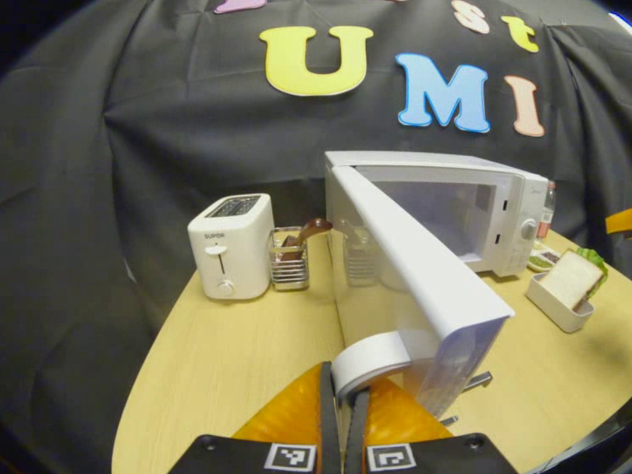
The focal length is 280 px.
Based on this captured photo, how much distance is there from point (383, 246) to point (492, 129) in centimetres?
98.6

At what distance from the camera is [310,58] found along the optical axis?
66.5cm

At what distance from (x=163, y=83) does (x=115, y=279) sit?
682 mm

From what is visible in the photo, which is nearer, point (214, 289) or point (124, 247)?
point (214, 289)

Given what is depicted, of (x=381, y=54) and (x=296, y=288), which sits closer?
(x=296, y=288)

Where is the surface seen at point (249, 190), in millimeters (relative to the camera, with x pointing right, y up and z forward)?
(-196, 157, 772)

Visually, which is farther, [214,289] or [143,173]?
[143,173]

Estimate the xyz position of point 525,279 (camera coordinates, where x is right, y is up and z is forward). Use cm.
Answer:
(50.2, -10.9, 50.6)

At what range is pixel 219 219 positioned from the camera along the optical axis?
483 millimetres

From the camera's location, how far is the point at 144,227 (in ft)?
2.52

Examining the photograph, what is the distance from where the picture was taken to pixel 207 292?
500 millimetres

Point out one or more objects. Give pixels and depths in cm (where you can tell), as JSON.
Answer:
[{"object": "wire rack", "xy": [290, 257]}, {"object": "white toaster", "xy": [230, 244], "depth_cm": 45.8}, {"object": "white microwave", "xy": [468, 206], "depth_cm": 56.6}]

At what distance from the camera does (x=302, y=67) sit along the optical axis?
0.67 m

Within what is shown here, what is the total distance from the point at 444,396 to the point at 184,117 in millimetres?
874

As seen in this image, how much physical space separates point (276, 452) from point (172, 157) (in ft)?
2.75

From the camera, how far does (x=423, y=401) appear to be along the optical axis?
0.10 metres

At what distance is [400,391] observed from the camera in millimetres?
103

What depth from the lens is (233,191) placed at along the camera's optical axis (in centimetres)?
76.6
